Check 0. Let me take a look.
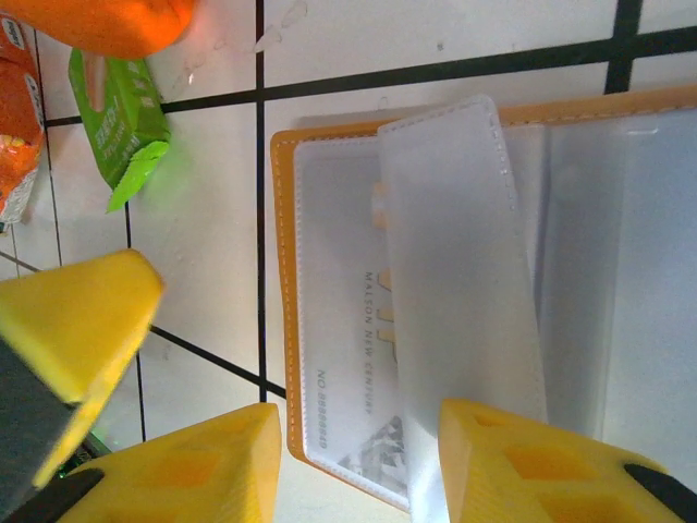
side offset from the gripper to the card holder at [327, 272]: Left: 0.8 centimetres
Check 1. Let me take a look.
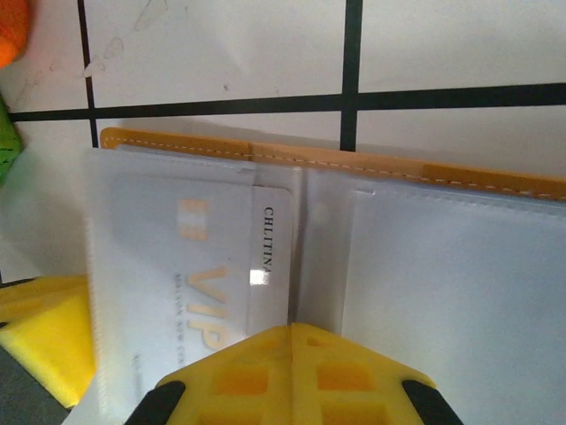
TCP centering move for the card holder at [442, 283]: Right: 3.2 centimetres; up: 2.6 centimetres
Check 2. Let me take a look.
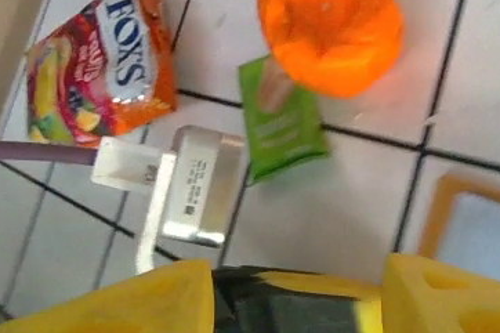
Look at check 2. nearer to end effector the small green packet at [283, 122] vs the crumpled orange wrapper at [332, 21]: The crumpled orange wrapper
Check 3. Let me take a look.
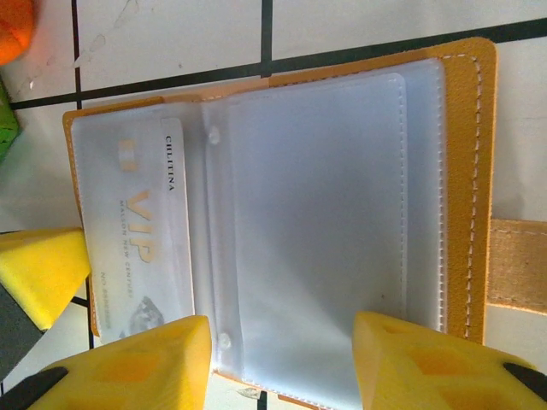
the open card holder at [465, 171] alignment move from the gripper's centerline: Right: 4.2 centimetres; up: 4.6 centimetres
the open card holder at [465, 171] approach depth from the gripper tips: 0.5 centimetres
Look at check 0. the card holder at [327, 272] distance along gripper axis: 3.6 centimetres
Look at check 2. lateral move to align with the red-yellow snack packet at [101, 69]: Left: 12.4 centimetres
